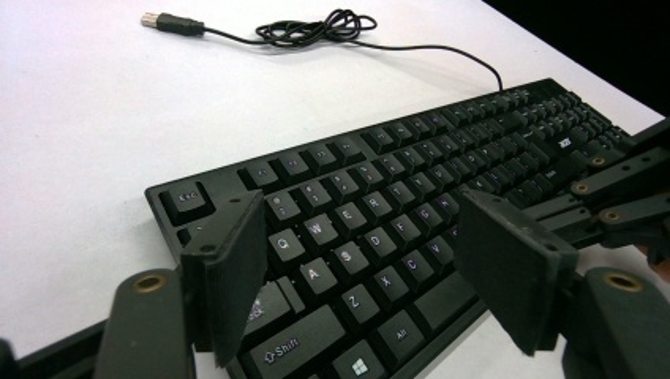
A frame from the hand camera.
[request] Check the photo: how much farther is pixel (632,133) than pixel (465,128) (cm)?
[reply] 14.2 cm, approximately.
[request] From this vantage point, how far off is pixel (463,223) (cm)?
[reply] It's 10.2 cm away.
[request] What's the camera's distance to pixel (560,105) (cm)?
[reply] It's about 34.2 cm away.
[request] Compared with pixel (103,93), is pixel (37,327) farther from the camera?
[reply] no
